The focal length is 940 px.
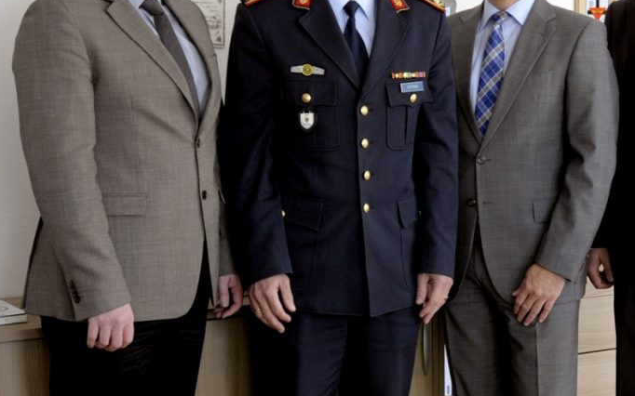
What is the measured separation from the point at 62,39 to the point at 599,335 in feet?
5.89

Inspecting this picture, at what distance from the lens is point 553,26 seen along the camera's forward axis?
2181 mm

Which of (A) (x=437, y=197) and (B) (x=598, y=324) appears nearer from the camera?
(A) (x=437, y=197)

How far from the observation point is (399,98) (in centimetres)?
205

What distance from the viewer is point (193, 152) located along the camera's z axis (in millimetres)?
2013

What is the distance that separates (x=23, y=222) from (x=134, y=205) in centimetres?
79

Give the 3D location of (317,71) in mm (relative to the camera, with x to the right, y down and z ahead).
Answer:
(1, -273, 2022)

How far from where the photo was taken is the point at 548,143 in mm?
2168

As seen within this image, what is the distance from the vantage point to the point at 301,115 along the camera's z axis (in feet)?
6.63

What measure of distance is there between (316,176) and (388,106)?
22 centimetres

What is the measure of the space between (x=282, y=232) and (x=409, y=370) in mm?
463

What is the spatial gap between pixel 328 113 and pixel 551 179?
0.56 metres

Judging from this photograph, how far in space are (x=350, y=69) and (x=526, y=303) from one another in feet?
2.23

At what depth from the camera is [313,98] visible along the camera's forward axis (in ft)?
6.61

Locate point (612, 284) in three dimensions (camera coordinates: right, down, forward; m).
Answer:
(0.77, 0.23, 2.45)

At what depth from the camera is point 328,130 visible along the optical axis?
2.03 metres

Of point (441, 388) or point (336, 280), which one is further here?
point (441, 388)

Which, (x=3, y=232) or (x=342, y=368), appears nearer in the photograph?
(x=342, y=368)

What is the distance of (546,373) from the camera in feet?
7.18

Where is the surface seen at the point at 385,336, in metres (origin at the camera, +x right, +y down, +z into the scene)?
(0.15, 0.31, 2.13)

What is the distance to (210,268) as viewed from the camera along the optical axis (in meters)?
2.08
